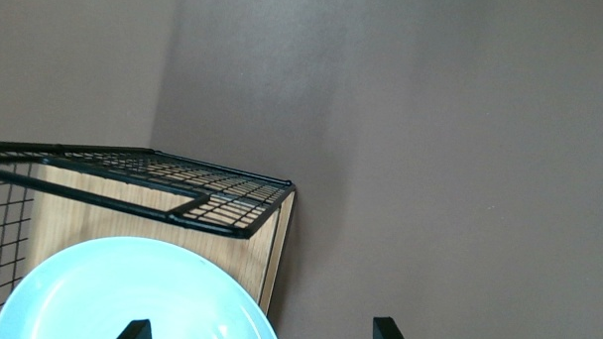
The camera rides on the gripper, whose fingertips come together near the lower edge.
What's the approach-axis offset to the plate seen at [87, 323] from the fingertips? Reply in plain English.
Only counting the approach direction, the plate seen at [87, 323] is forward of the fingertip plane by 0.065 m.
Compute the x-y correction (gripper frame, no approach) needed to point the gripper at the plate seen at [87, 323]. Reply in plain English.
The in-plane displacement from the gripper axis to the plate seen at [87, 323] amounts to 0.110 m left and 0.031 m down.
